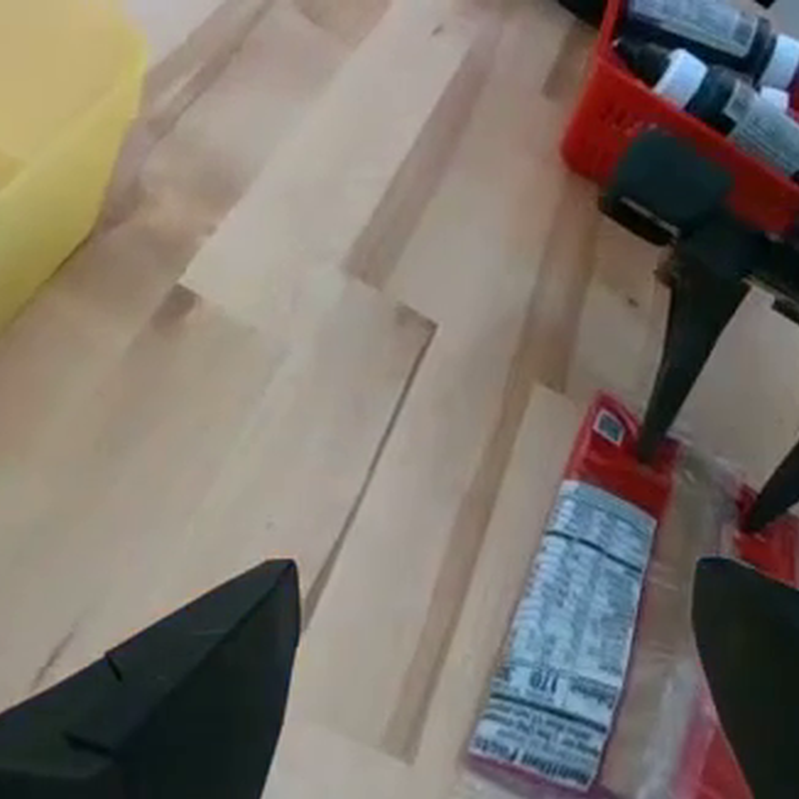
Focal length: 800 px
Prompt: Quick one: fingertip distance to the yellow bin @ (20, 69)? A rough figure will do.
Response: 23 cm

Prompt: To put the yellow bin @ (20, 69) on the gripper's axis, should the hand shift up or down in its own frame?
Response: up

